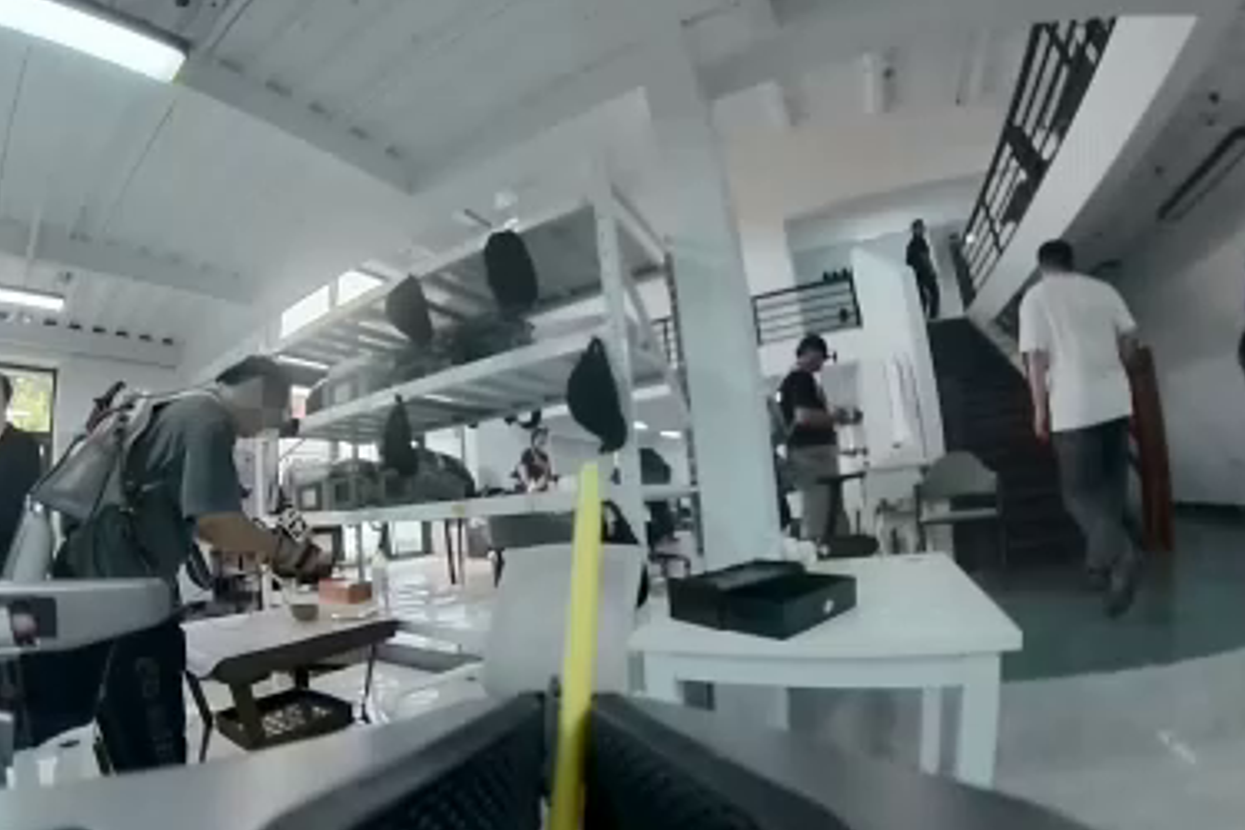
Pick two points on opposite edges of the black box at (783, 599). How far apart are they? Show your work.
Actual size ~ 33.3 cm
Endpoints: (668, 599), (854, 599)
Apparent size = 854 - 668 = 186 px
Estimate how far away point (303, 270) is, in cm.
332.2
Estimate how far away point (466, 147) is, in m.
2.32
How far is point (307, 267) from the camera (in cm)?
327.6
